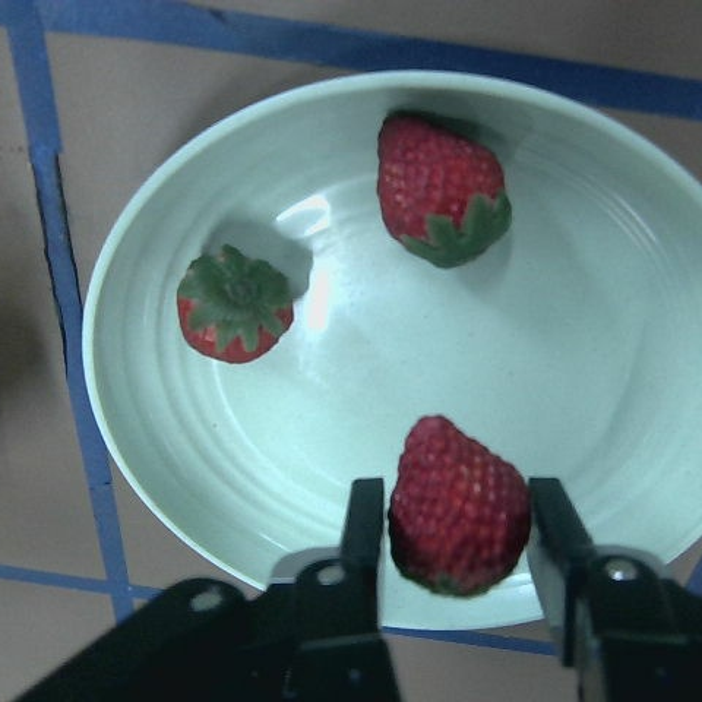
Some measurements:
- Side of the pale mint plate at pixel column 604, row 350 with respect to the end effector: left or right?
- Right
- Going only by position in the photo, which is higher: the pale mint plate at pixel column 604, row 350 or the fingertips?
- The pale mint plate at pixel column 604, row 350
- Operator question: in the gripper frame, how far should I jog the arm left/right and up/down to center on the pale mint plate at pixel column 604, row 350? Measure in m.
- 0.046 meters right; 0.028 meters up
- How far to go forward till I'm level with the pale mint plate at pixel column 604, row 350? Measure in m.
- 0.054 meters
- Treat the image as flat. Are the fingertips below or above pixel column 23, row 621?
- Above
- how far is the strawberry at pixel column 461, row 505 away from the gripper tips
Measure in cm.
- 2.7 centimeters
